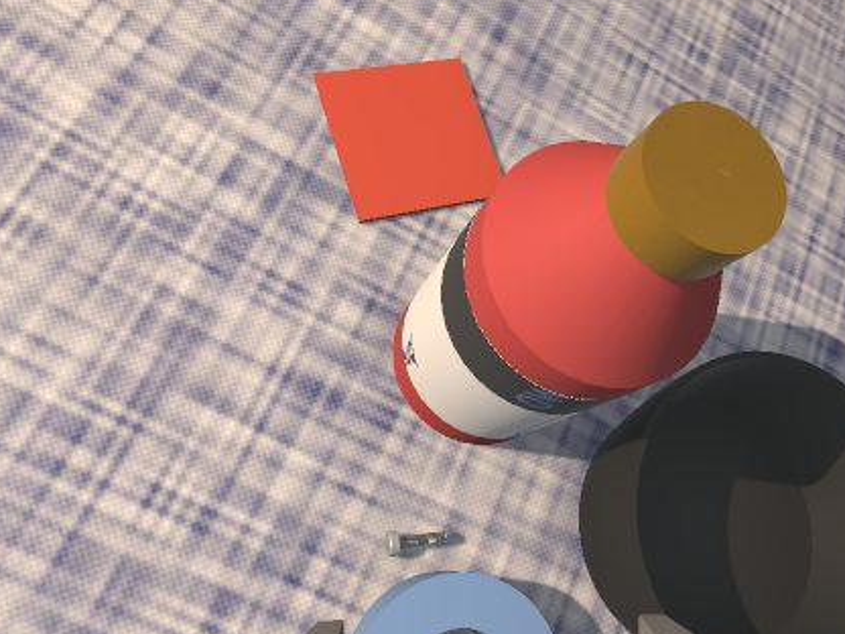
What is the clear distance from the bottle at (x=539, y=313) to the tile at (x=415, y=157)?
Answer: 2.6 cm
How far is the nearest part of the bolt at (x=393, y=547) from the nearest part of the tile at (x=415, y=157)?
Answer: 10.4 cm
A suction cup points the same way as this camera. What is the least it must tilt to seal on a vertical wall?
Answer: 67°
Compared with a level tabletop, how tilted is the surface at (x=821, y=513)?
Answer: 78°
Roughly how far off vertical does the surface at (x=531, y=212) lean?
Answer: 33°
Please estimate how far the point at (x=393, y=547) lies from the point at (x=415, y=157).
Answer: 13.6 cm
